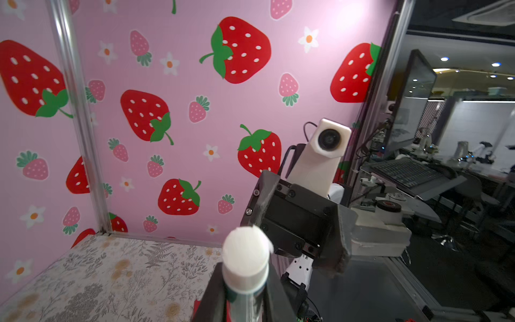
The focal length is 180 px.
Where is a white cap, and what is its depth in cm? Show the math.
Location: (238, 270)
Edges: (222, 259), (268, 259)
Apparent size = 268 - 222 = 46 px
Physical size: about 1.6 cm
Distance = focal length * physical size / apparent size = 180 * 1.6 / 46 = 6.3 cm
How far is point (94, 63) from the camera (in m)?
0.590
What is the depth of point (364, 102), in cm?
60.6
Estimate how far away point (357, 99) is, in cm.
60.4
